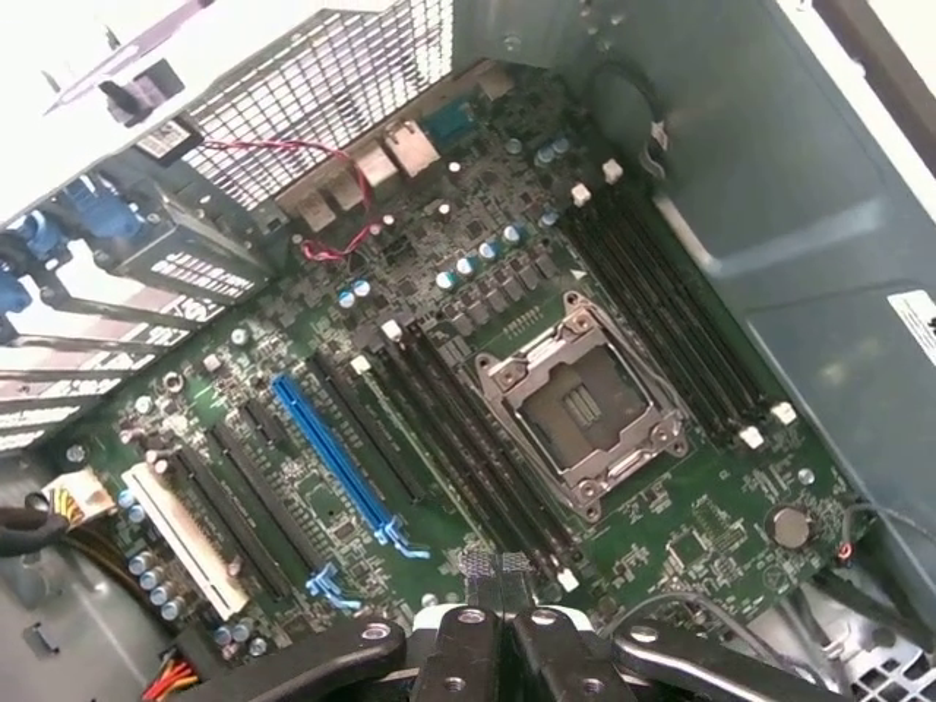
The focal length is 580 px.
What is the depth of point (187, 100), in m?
0.145
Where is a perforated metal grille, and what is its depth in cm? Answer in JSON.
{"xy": [345, 72], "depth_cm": 20.7}
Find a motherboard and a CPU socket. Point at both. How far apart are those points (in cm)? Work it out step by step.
Motherboard: pixel (518, 376), depth ≈ 29.2 cm
CPU socket: pixel (579, 398), depth ≈ 29.5 cm
Difference across the image ≈ 3.4 cm
Depth difference = 29.5 - 29.2 = 0.3 cm
Straight-line distance = √(difference across the image² + depth difference²) = √(3.4² + 0.3²) = 3.4 cm
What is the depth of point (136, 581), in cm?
28.4
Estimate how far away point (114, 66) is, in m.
0.231
